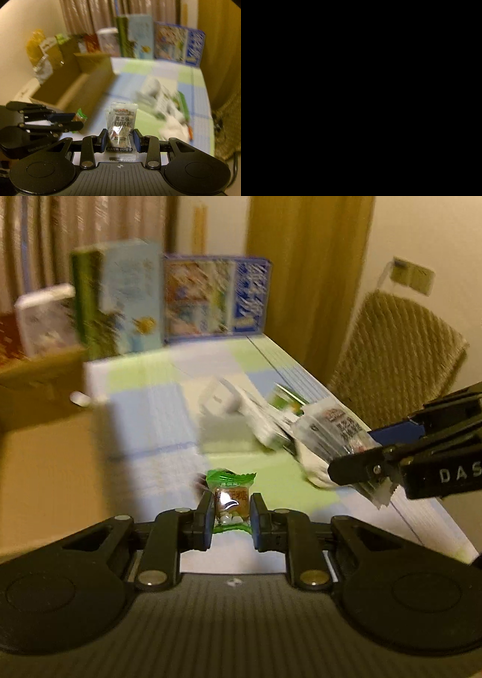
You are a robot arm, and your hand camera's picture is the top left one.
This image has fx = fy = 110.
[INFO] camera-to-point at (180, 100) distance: 0.312 m
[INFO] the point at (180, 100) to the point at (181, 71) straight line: 0.285 m
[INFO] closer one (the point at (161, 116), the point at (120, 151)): The point at (120, 151)
